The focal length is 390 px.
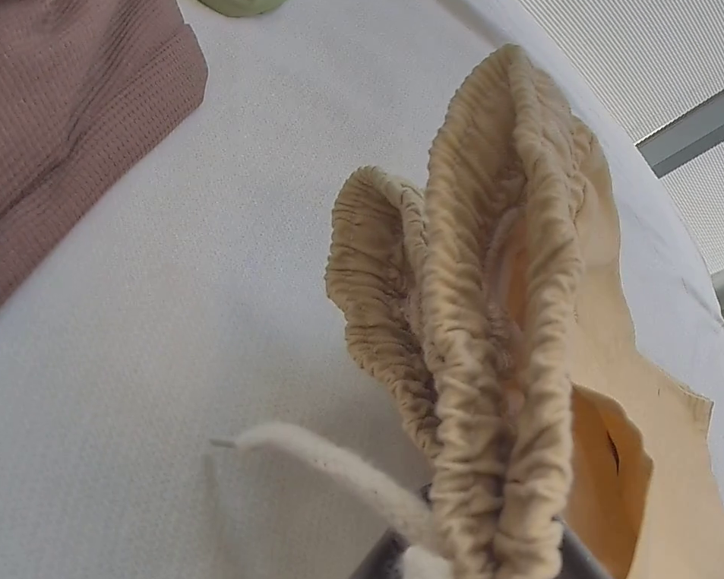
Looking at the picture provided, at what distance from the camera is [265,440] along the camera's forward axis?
11.8cm

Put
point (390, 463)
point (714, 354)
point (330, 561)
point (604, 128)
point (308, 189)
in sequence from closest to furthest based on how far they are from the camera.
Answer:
point (330, 561) < point (390, 463) < point (308, 189) < point (714, 354) < point (604, 128)

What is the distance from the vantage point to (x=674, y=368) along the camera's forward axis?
0.356 metres

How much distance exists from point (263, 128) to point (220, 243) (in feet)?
0.207

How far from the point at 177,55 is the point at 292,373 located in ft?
0.443

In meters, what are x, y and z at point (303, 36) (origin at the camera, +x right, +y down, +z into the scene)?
(-0.042, -0.149, 0.215)

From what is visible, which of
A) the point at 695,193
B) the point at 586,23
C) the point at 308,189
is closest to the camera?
the point at 308,189

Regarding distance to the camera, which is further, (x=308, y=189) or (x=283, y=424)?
(x=308, y=189)

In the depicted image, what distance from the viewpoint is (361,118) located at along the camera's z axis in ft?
0.701

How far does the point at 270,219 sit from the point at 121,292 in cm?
6.2

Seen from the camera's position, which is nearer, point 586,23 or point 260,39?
point 260,39

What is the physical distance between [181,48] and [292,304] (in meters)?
0.118

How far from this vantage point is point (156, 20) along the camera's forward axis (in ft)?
0.465

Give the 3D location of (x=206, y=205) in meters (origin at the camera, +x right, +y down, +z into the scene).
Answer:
(-0.058, -0.030, 0.144)

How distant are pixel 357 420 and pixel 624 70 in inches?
54.87

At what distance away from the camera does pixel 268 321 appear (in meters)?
0.141

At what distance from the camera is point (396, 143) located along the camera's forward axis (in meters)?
0.222

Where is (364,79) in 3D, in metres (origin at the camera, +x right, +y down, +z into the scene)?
(-0.003, -0.130, 0.231)

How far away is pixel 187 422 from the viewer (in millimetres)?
113

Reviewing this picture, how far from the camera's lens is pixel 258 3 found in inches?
7.40

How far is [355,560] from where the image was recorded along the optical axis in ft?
0.386

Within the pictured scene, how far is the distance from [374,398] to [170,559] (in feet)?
0.287

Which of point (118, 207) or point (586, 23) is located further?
point (586, 23)
